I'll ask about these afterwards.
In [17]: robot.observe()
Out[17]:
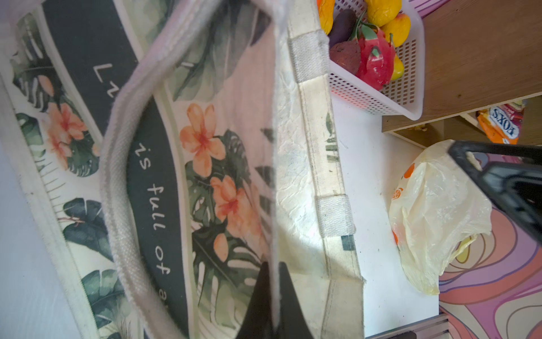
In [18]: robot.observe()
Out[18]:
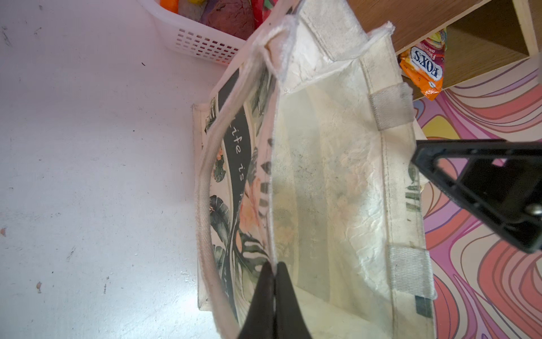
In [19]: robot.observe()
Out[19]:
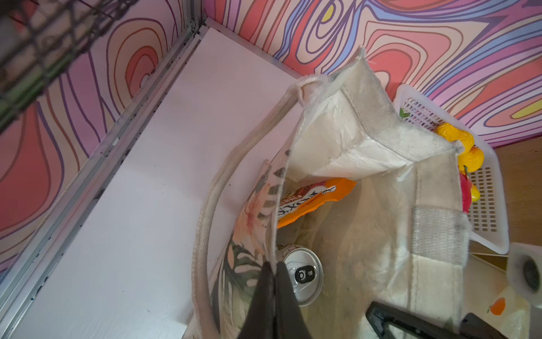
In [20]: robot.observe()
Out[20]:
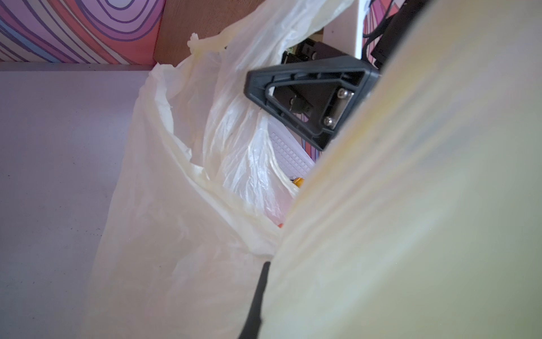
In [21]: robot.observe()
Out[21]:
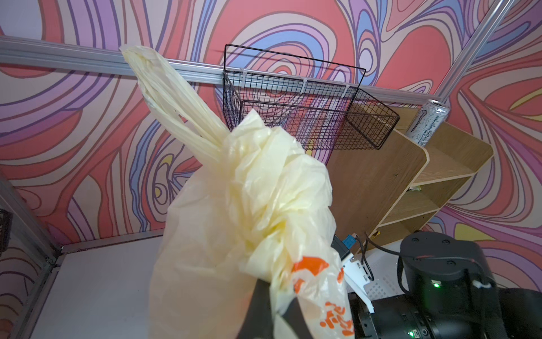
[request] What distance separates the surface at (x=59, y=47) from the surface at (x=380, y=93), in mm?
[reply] About 706 mm, straight-line.
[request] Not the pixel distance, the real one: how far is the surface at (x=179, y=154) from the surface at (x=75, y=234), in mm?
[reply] ~358 mm
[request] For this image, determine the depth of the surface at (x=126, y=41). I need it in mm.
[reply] Maybe 340 mm.
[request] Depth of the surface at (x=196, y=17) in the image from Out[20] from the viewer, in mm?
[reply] Its depth is about 387 mm.
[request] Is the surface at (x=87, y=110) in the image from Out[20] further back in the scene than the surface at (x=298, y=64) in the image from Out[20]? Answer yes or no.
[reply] yes
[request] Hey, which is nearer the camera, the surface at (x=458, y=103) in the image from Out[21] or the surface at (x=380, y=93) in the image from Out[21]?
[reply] The surface at (x=380, y=93) in the image from Out[21] is closer.
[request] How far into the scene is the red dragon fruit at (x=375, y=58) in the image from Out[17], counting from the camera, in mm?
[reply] The red dragon fruit at (x=375, y=58) in the image from Out[17] sits about 376 mm away.
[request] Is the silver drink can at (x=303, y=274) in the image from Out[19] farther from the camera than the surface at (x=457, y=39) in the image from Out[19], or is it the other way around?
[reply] The surface at (x=457, y=39) in the image from Out[19] is further away.
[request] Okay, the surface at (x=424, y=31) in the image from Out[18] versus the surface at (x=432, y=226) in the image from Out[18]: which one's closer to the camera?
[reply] Should be the surface at (x=424, y=31) in the image from Out[18].
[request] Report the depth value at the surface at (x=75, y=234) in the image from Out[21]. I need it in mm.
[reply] Roughly 519 mm.
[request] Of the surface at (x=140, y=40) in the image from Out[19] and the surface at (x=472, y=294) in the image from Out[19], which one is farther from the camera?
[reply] It would be the surface at (x=472, y=294) in the image from Out[19].
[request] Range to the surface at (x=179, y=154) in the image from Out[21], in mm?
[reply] Looks like 503 mm.
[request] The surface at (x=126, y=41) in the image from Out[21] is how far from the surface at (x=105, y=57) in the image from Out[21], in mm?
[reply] Roughly 46 mm.
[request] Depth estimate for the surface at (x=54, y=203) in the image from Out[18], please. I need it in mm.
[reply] Around 216 mm.
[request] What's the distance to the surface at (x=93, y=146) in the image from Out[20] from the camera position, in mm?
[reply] Approximately 305 mm.
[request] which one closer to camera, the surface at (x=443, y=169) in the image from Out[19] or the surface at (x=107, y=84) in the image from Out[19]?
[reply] The surface at (x=443, y=169) in the image from Out[19] is nearer.
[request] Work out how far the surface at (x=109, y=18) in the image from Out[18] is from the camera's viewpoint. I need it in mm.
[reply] I'd say 268 mm.
